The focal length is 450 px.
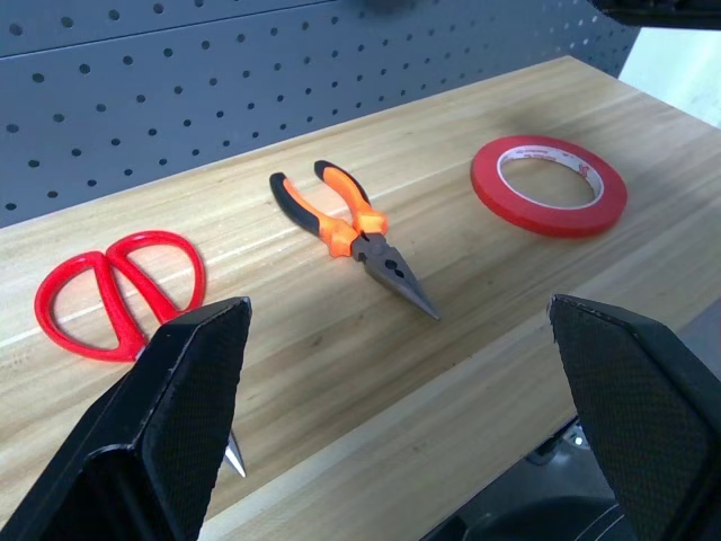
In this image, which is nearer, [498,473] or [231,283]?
[498,473]

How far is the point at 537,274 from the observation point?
0.29 metres

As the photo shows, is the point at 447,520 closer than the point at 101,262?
Yes

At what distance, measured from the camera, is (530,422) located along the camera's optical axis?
0.22 meters

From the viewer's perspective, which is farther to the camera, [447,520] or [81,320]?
[81,320]

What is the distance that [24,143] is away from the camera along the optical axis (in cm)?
26.4

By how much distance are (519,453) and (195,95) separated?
0.972ft

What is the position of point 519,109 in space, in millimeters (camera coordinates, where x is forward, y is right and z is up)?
(420, 155, 160)

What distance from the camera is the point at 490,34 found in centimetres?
41.4

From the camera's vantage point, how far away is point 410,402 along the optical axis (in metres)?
0.23

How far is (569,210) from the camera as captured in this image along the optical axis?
315 mm

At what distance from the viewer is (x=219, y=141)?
0.33 m

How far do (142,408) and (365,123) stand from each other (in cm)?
36.2

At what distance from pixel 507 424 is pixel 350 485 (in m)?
0.08

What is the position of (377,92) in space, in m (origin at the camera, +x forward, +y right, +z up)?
(0.387, 0.018, 0.162)

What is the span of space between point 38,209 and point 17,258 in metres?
0.04

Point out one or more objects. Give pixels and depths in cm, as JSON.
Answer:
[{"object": "pliers", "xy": [355, 231], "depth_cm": 28.5}]

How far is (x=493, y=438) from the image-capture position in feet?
0.71
